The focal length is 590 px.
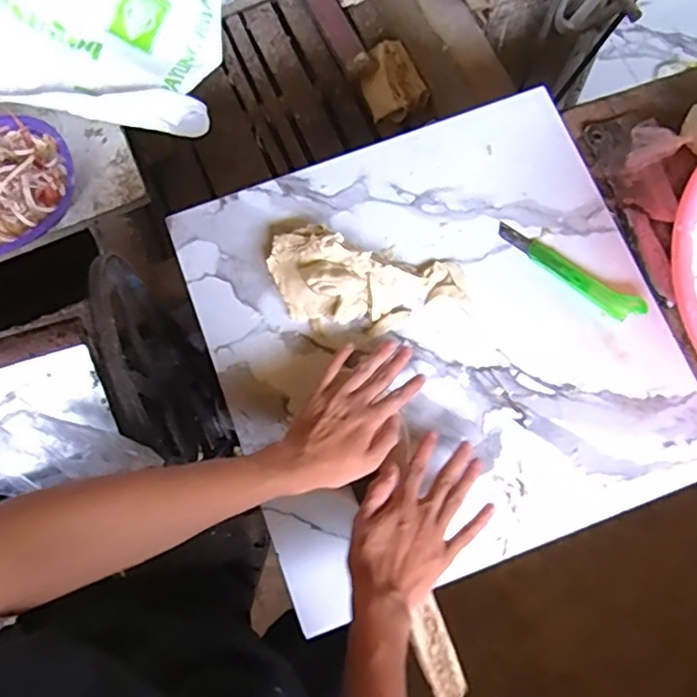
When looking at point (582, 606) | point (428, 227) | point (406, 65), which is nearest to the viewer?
point (428, 227)

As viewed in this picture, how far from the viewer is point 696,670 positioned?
145.0cm

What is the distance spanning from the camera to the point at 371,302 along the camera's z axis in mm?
659

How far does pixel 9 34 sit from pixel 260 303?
2.058ft

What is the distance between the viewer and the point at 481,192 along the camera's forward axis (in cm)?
70.0

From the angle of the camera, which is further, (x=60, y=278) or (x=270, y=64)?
(x=270, y=64)

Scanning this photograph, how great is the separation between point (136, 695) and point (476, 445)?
39.8 cm

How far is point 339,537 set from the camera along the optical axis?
609 mm

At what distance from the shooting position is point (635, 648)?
146.2 centimetres

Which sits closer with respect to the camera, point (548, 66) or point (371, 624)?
point (371, 624)

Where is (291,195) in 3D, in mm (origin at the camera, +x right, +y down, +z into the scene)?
(-68, -184, 705)

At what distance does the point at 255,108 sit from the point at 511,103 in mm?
619

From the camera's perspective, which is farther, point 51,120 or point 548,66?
point 548,66

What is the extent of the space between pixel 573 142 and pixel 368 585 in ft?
1.856

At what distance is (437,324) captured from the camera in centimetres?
66.6

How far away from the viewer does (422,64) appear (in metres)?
1.140

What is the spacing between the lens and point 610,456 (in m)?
0.633

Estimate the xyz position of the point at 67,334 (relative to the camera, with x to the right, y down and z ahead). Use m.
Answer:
(-0.272, -0.014, 0.567)

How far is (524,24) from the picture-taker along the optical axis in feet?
3.456

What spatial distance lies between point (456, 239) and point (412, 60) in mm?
629

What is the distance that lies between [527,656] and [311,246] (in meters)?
1.272

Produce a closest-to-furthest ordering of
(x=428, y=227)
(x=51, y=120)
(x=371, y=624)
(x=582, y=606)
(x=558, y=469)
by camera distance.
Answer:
(x=371, y=624) < (x=558, y=469) < (x=428, y=227) < (x=51, y=120) < (x=582, y=606)

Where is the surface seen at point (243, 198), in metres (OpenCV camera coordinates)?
(-0.127, -0.180, 0.706)
